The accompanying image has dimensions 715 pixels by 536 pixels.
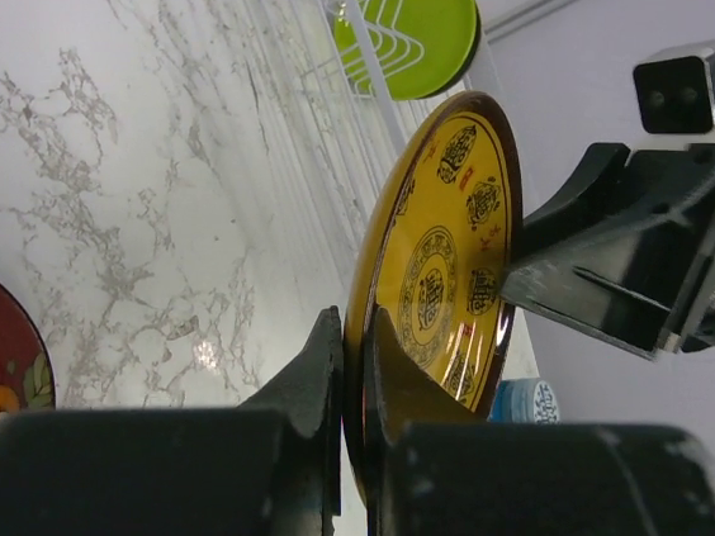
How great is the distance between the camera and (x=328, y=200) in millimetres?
474

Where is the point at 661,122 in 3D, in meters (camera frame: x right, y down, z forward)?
(0.166, -0.080, 0.266)

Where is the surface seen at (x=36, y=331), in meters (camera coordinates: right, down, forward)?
(-0.155, 0.031, 0.239)

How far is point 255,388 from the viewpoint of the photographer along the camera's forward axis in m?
0.359

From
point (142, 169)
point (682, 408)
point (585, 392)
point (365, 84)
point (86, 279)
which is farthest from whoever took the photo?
point (585, 392)

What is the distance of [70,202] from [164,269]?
6.7 centimetres

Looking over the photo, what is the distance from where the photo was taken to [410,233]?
0.552 feet

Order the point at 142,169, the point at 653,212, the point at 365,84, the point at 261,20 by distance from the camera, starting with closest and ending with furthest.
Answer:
the point at 653,212
the point at 142,169
the point at 261,20
the point at 365,84

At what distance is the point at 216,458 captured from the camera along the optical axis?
33mm

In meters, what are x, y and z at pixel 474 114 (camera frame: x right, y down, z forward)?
(0.041, -0.054, 0.174)

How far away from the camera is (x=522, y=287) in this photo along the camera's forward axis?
0.203 meters

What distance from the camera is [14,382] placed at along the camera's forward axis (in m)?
0.233

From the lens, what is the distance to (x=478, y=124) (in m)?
0.180

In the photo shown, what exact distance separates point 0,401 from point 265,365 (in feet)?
0.563

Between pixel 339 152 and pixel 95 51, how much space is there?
9.56 inches

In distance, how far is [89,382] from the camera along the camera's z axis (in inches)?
10.68

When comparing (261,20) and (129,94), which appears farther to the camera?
(261,20)

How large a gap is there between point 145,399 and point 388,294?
7.90 inches

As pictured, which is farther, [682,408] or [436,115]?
[682,408]

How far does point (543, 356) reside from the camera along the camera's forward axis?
2.905ft

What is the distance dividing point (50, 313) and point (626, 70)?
2.749ft

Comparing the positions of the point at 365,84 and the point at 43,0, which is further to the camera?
the point at 365,84

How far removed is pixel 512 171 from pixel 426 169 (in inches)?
2.40
